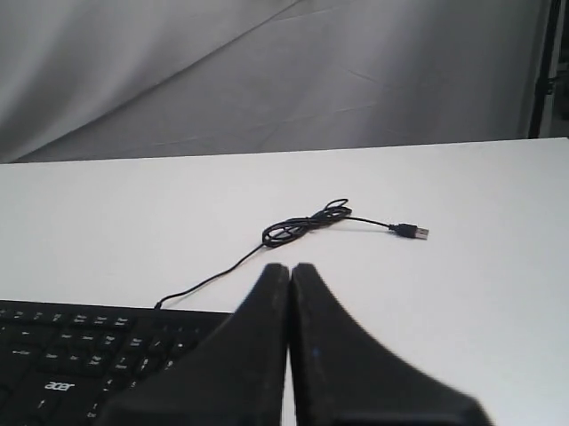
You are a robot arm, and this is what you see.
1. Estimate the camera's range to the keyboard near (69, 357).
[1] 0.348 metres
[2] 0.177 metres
[1] 0.348 metres
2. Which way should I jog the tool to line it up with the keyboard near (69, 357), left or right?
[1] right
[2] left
[2] left
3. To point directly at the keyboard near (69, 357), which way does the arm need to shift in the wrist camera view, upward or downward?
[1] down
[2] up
[1] down
